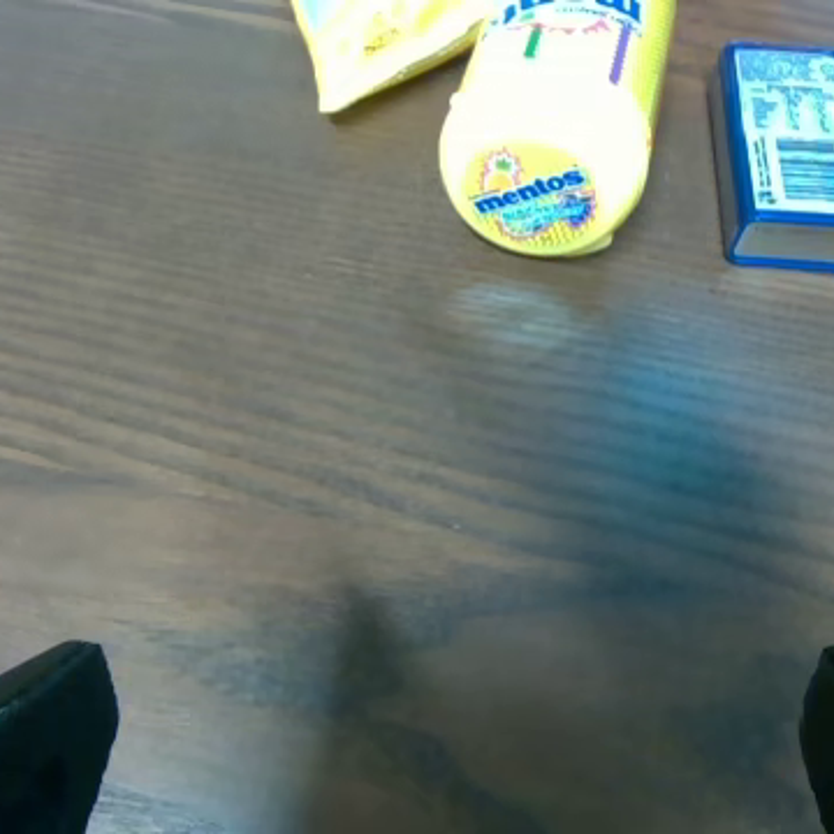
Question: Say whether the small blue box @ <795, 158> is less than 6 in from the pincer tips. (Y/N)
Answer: N.

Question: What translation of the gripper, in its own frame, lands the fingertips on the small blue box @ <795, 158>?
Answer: Right by 4.0 in / up by 1.7 in / forward by 6.3 in.

